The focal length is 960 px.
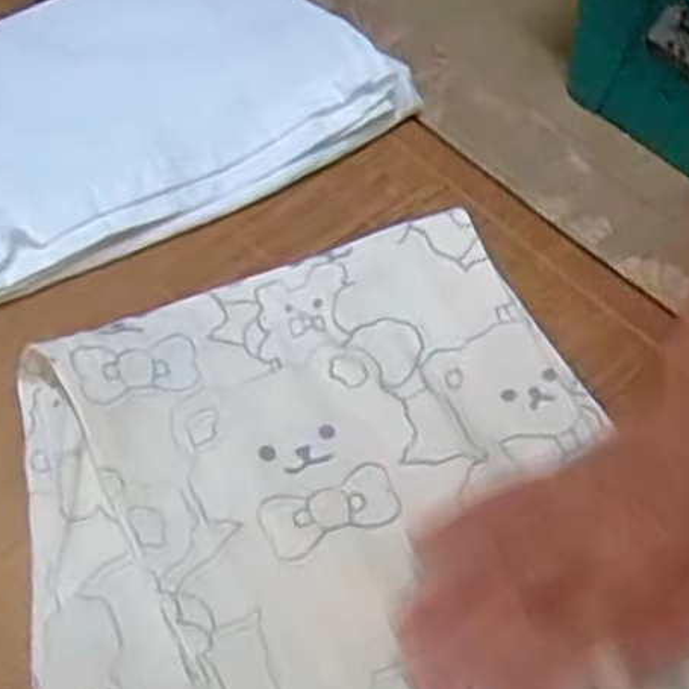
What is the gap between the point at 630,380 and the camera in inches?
19.59

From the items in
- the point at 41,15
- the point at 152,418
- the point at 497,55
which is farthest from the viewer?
the point at 497,55

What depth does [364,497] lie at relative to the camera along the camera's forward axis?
453 millimetres

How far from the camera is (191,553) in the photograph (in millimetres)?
433

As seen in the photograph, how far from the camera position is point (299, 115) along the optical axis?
1.834 ft

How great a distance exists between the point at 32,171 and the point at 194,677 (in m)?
0.287

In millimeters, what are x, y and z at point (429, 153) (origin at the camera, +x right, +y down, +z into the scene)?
(52, -117, 585)

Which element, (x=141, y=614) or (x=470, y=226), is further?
(x=470, y=226)

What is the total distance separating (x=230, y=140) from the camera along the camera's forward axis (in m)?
0.550

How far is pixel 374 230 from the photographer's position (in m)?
0.537

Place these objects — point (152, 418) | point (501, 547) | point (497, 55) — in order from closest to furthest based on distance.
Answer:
point (501, 547), point (152, 418), point (497, 55)

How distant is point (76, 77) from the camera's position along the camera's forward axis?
555 millimetres

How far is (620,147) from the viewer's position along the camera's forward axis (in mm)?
1342

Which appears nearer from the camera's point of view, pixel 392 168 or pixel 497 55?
pixel 392 168

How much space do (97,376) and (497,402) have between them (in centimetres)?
19.8

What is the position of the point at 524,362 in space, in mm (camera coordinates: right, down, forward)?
(92, 9, 499)

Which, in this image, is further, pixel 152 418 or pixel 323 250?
pixel 323 250

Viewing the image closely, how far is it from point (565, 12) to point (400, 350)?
4.305 feet

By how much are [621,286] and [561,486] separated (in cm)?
17.7

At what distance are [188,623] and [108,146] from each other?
0.269 metres

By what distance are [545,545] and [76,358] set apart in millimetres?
232

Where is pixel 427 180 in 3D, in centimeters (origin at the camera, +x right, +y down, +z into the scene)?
(5.0, -9.8, 57.5)

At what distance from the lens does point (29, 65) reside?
0.563 meters
